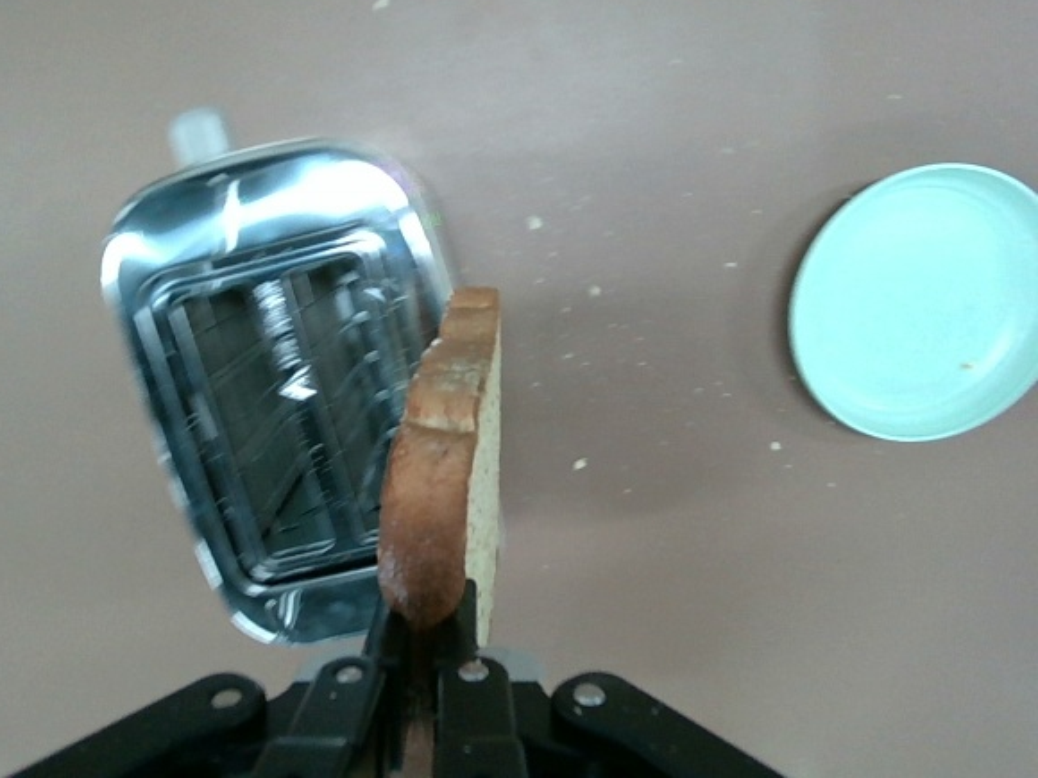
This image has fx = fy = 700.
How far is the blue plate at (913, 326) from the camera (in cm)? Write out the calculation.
Physical size ≈ 19.8 cm
Edges: (913, 169), (913, 440)
Apparent size = 440 - 169 = 271 px
Depth = focal length * physical size / apparent size = 700 * 19.8 / 271 = 51.1 cm
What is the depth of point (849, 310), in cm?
50.0
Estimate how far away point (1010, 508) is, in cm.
54.7
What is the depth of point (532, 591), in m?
0.555
